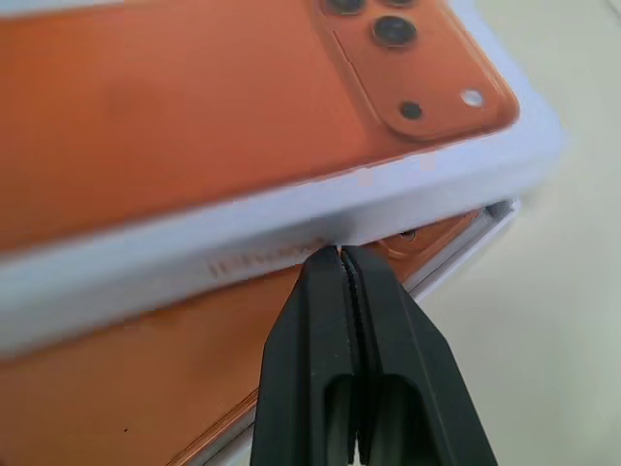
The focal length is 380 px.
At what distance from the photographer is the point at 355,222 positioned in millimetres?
95

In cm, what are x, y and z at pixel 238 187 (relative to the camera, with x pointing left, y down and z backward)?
(1.6, -1.0, -9.0)

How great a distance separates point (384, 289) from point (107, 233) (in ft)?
0.201

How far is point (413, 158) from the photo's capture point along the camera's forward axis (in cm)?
9.7

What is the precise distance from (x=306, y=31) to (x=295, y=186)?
57 mm

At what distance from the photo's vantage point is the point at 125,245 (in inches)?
3.30

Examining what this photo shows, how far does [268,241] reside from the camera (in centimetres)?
8.9

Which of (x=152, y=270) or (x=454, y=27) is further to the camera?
(x=454, y=27)

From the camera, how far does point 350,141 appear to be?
9.8cm

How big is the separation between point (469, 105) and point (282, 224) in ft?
0.214

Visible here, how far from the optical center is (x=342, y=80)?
109 mm

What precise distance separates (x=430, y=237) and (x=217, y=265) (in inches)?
2.39

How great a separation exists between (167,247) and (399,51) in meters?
0.087

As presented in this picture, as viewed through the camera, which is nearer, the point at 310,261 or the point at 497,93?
the point at 310,261

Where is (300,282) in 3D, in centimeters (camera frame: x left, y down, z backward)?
(0.1, 1.0, -7.6)

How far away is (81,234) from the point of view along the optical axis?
0.279ft

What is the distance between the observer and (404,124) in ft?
0.337

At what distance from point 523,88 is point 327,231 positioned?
0.074 meters

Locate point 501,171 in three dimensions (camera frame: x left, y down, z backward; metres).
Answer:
(-0.053, -0.017, -0.104)

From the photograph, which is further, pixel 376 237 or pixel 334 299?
pixel 376 237

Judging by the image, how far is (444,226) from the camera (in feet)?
0.372
